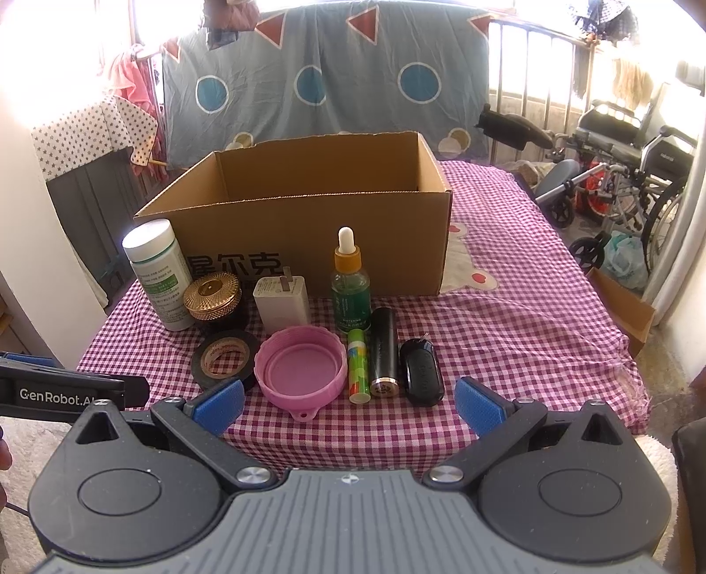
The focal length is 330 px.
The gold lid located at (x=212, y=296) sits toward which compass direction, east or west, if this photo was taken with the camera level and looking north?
west
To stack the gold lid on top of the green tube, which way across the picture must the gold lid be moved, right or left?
right
